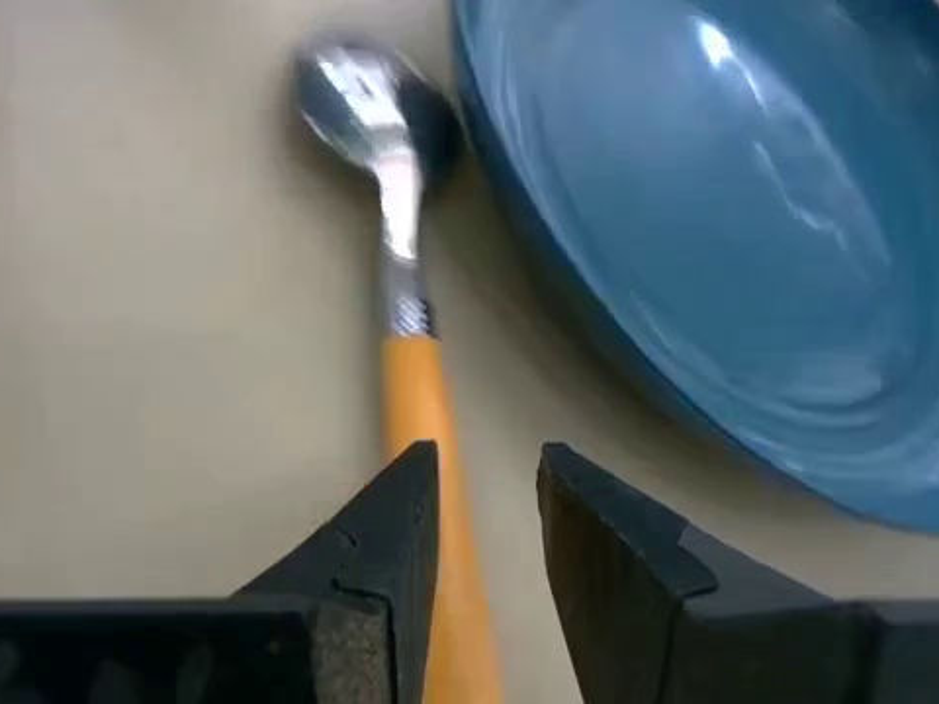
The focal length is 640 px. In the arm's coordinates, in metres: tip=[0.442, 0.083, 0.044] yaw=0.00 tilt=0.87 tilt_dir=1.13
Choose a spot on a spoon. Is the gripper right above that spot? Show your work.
Spoon: pixel (376, 110)
Where the gripper would land: (402, 506)
Error right in the picture: about -0.018 m
Error up in the picture: about 0.091 m
Picture right, in the arm's axes = (cos(yaw), sin(yaw)) = (cos(0.00), sin(0.00)) = (1.000, 0.000)
Picture up, in the arm's axes = (-sin(yaw), cos(yaw)) = (0.000, 1.000)
Move = error right * picture right + error up * picture up = -0.018 * (1.000, 0.000) + 0.091 * (0.000, 1.000) = (-0.018, 0.091) m
Target = tip + move = (0.442, 0.083) + (-0.018, 0.091) = (0.424, 0.174) m
Length of the move = sqrt((-0.018)^2 + 0.091^2) = 0.093 m
Lined up (within 0.02 m)? 0.093 >= 0.02, so no
